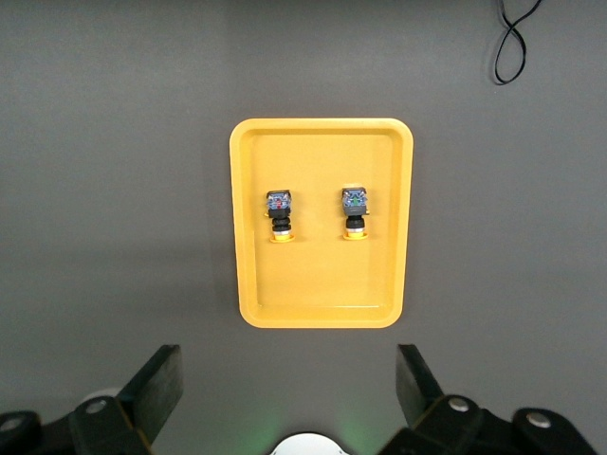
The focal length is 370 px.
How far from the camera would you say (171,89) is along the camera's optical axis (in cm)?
53.8

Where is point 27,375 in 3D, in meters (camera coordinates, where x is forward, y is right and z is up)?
(0.671, -0.513, -0.272)

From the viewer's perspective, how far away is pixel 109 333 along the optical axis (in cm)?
64.6

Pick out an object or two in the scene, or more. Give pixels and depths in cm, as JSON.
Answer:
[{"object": "yellow tray", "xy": [322, 141], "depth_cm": 55.2}]

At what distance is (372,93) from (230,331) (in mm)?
454

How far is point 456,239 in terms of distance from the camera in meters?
0.589

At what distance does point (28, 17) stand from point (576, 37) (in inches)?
30.32

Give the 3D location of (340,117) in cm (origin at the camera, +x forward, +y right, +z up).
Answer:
(54.4, 5.0, 16.6)

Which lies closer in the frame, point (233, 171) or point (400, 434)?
point (400, 434)

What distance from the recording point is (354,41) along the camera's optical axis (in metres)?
0.516

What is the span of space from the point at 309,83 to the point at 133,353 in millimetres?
551

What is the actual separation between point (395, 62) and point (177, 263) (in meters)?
0.461

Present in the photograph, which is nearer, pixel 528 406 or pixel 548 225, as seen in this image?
pixel 548 225

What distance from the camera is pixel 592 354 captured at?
2.094ft

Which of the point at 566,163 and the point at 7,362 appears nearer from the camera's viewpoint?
the point at 566,163

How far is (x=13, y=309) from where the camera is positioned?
0.637 meters

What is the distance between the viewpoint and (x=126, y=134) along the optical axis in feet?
1.826

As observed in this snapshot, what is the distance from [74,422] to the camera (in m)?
0.102
